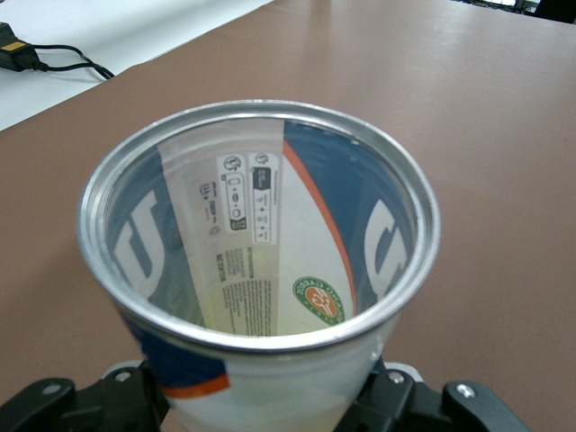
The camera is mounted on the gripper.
Between the can at <262, 244> and the point at <252, 369>, the one closer to the camera is the point at <252, 369>.
The camera is separated from the point at <480, 22> by 73 cm.
The point at <526, 255> sits 33 cm from the camera.
The Euclidean distance from the point at <252, 369> to the can at <262, 244> measures 10 cm.
Looking at the point at <157, 406> and the point at <553, 257>, the camera sits closer to the point at <157, 406>.
The point at <157, 406> and the point at <553, 257> are 37 cm apart.
Measured in 3D, the distance from the point at <466, 398> to the point at <526, 255> is 29 cm.
Measured from the camera, the point at <85, 229> is 10 cm away.
